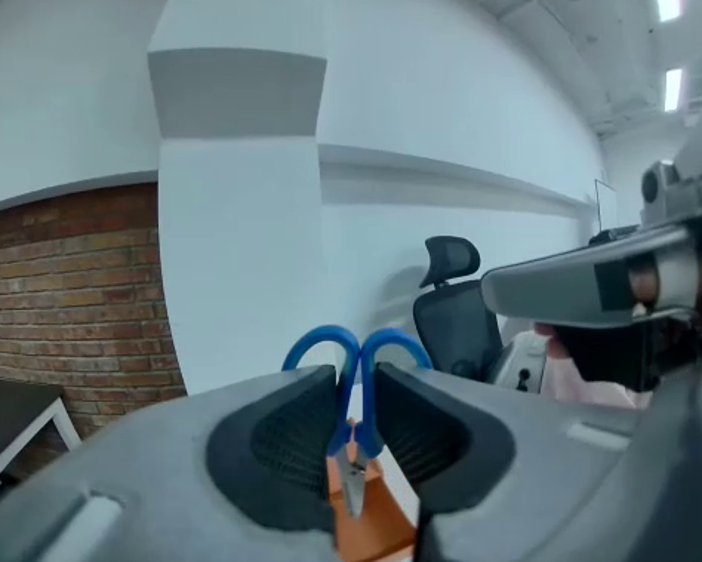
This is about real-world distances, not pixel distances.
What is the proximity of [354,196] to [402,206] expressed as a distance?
21.4 centimetres

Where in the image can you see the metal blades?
[353,481]

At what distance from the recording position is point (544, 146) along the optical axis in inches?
43.52

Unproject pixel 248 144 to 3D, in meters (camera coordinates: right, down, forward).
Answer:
(-0.260, -0.335, 0.470)

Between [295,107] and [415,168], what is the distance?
0.55 m

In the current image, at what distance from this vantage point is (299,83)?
0.40 m

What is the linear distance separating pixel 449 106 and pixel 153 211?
3.877 feet

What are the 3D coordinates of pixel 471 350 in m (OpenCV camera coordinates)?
(0.418, 0.250, 0.713)

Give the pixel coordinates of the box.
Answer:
[378, 536]

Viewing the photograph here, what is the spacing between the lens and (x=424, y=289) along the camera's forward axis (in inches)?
37.73

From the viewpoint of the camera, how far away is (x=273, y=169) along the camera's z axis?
1.653 ft

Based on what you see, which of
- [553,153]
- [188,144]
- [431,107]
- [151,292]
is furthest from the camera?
[553,153]

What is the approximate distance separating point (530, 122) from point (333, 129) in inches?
58.08

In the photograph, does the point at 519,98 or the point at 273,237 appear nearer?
the point at 273,237

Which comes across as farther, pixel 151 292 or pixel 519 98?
pixel 519 98

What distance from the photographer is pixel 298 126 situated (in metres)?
0.49

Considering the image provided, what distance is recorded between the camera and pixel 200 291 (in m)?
0.48

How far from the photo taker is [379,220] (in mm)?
840

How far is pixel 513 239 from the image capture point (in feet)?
4.00
